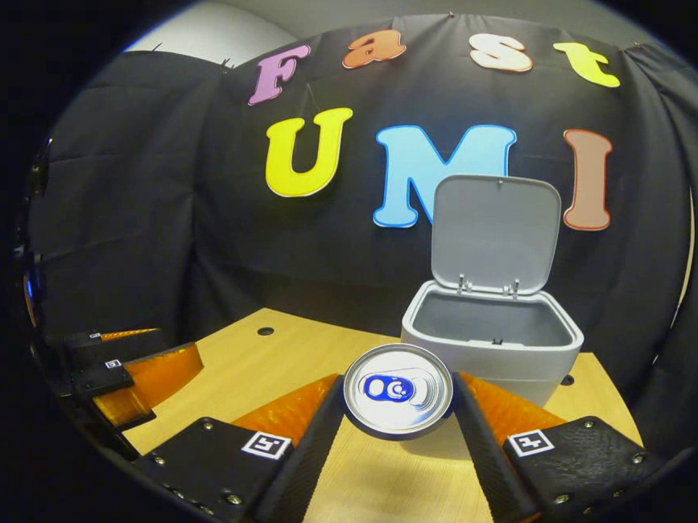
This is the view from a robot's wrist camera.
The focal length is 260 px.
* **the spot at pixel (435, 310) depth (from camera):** 403 millimeters
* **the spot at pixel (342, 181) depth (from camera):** 664 millimeters
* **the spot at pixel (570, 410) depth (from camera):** 288 millimeters
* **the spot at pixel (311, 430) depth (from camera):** 82 millimeters
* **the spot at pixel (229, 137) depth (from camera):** 801 millimeters
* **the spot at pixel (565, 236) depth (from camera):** 461 millimeters
